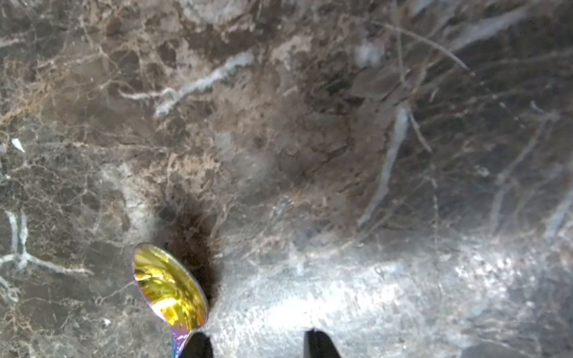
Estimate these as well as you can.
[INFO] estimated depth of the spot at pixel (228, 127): 12.7 centimetres.
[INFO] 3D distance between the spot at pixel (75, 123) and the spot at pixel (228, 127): 7.6 centimetres.
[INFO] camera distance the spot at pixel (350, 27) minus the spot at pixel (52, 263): -5.9 centimetres.
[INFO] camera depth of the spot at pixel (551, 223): 11.3 centimetres.
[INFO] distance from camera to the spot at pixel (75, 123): 14.2 centimetres.
